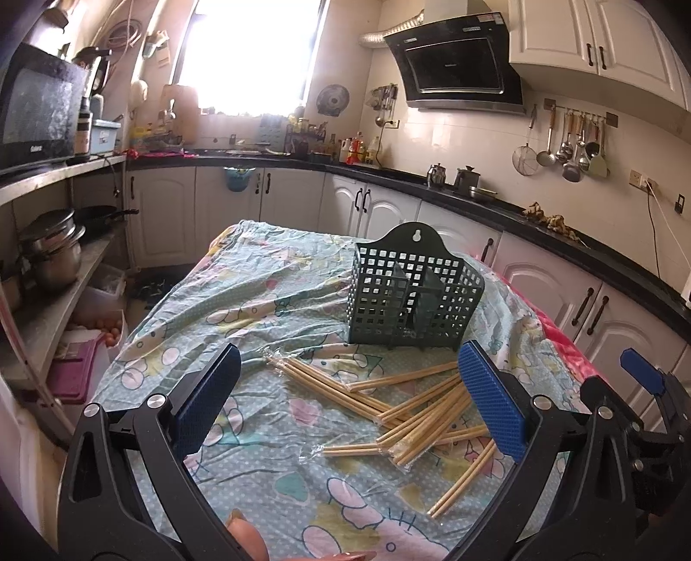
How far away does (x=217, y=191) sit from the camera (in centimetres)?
133.1

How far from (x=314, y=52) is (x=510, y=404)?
8.255 feet

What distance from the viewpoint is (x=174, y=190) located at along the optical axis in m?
1.185

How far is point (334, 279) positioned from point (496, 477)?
42.0cm

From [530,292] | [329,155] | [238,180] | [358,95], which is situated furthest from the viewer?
[358,95]

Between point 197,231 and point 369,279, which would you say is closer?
point 369,279

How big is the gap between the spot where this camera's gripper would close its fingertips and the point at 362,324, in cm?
21.1

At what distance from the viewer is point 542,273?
65.8 cm

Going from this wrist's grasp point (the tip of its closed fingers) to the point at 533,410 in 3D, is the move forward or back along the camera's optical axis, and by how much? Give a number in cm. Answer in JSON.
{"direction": "back", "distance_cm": 7.2}

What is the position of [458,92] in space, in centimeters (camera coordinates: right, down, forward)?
(66.9, -108.0, 119.9)

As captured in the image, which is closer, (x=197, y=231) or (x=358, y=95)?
(x=197, y=231)

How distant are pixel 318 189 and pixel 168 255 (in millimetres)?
1034

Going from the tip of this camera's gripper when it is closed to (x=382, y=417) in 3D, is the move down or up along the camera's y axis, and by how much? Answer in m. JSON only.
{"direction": "down", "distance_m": 0.106}

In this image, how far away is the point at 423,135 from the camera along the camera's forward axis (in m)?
1.615

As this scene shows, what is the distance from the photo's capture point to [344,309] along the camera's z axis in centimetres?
42.1

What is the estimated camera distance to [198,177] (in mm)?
1230

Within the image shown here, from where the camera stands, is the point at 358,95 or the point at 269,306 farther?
the point at 358,95

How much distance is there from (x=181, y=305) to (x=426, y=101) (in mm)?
1804

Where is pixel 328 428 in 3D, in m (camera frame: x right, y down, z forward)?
(-0.017, 0.147, 0.225)

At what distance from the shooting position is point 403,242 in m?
0.370

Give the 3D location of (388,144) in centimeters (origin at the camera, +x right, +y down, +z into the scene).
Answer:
(33.6, -102.8, 190.3)

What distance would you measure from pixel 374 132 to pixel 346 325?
2.053 meters

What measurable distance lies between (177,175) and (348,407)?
1.452 metres

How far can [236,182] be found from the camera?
1302 mm

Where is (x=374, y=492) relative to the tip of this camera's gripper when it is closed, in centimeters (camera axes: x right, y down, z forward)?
(2.4, 14.6, 3.6)

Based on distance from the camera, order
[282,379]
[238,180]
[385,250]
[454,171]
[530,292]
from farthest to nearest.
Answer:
1. [454,171]
2. [238,180]
3. [530,292]
4. [385,250]
5. [282,379]

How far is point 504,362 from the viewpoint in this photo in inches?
13.02
